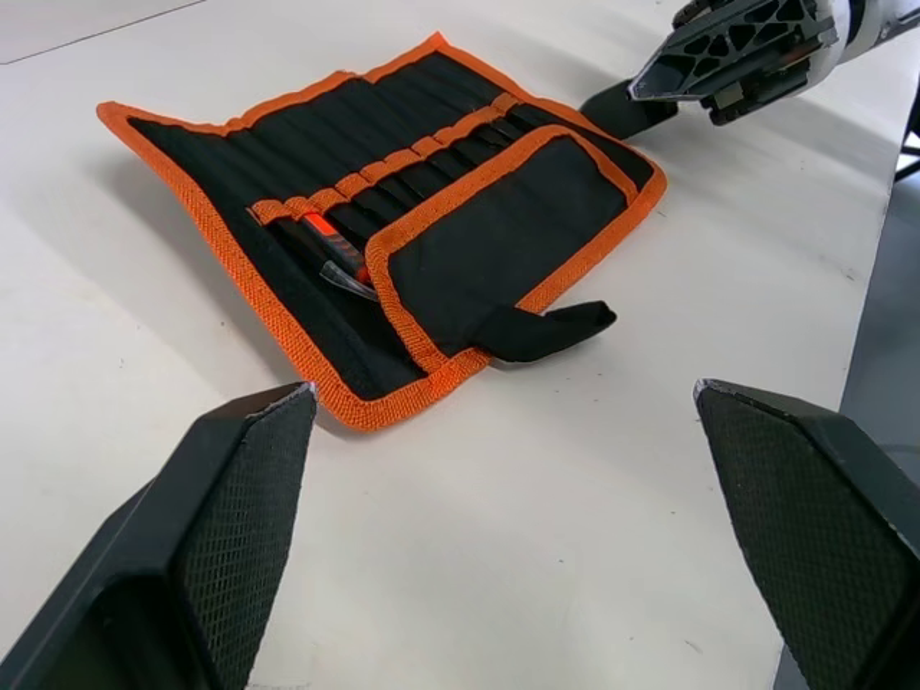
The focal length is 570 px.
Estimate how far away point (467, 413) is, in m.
0.200
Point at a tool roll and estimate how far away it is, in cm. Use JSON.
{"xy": [400, 214], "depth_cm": 24.0}
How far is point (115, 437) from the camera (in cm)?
17.6
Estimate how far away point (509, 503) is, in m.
0.179
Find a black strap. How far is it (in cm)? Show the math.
Position in the image: (515, 334)
Endpoints: (473, 336), (602, 329)
Size in pixels = sqrt((602 - 473)^2 + (336 - 329)^2) = 129 px
True size ≈ 5.0 cm
Depth = focal length * true size / size in pixels = 570 * 5.0 / 129 = 22.1 cm
